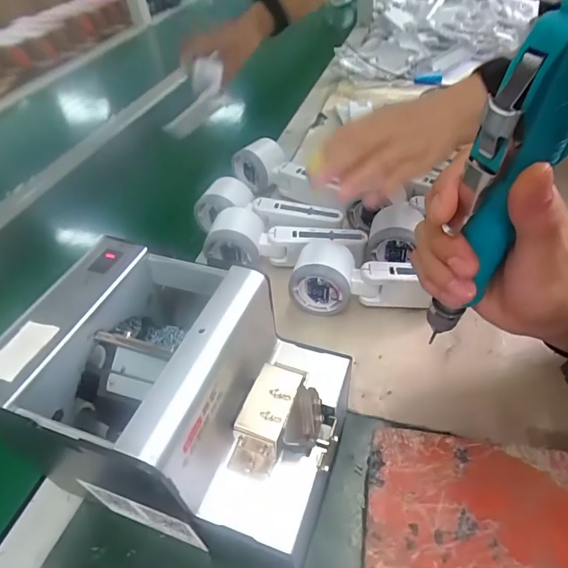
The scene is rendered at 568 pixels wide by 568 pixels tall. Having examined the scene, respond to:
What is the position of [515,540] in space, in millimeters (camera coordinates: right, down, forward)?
(131, 145, 232)

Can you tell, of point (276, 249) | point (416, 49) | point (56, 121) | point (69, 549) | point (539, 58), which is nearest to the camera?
point (539, 58)

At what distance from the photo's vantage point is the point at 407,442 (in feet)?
0.91

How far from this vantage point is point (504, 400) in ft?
1.09

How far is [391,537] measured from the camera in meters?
0.24

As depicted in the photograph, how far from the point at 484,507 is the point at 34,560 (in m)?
0.29

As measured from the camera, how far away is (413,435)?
279 millimetres

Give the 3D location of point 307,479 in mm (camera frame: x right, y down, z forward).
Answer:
(13, 110, 232)

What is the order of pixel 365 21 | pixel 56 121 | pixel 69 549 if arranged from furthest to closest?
pixel 56 121 > pixel 365 21 > pixel 69 549

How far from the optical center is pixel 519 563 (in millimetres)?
224

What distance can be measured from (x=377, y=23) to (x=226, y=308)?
3.081 feet

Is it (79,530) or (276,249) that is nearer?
(79,530)

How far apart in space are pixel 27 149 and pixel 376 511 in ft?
4.59

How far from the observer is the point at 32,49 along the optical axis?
1087mm

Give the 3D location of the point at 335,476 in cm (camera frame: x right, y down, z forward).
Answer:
(3.8, 14.0, 30.2)

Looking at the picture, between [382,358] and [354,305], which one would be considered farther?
[354,305]

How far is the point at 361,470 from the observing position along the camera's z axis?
0.30 metres

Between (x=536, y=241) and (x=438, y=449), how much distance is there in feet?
0.48

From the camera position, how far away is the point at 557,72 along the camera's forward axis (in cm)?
16.9

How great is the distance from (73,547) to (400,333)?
30.2 centimetres

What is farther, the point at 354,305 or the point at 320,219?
the point at 320,219

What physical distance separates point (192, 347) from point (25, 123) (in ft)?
4.18

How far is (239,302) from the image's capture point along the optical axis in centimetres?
23.9
